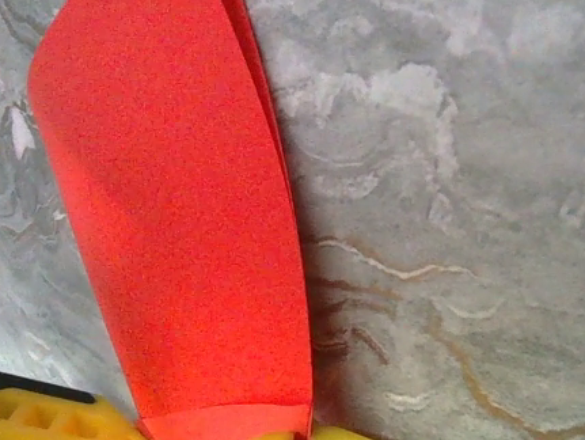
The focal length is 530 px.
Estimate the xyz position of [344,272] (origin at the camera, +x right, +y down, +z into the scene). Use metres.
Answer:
(0.009, 0.009, 0.091)

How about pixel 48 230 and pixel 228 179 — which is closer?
pixel 228 179

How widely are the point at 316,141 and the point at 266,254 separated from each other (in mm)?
25

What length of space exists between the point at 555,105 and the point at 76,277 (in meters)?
0.161

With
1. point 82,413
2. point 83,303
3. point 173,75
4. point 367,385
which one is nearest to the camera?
point 367,385

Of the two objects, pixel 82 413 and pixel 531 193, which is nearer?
pixel 531 193

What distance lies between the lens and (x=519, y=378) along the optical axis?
0.071 metres

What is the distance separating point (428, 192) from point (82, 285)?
13.8cm

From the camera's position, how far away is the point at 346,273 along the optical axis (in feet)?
0.297

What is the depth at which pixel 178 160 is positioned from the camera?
0.385ft

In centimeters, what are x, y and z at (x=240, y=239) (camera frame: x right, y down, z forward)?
(-1.0, 0.4, 10.8)

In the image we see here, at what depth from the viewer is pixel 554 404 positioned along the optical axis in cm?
6.7

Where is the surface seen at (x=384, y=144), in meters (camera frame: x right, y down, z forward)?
(0.014, -0.011, 0.081)

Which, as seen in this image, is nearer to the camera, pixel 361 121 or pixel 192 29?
pixel 361 121

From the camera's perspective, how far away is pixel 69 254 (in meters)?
0.181

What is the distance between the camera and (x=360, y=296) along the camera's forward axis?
0.089 m

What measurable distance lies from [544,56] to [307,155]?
1.62 inches

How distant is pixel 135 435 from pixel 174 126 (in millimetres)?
94

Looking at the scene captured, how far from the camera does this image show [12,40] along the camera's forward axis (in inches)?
7.25

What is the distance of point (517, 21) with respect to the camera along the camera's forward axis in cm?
6.4

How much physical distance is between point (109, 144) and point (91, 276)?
47 millimetres

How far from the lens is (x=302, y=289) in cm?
9.8

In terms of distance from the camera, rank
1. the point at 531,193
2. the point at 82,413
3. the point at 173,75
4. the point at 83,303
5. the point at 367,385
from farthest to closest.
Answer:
the point at 83,303 → the point at 82,413 → the point at 173,75 → the point at 367,385 → the point at 531,193
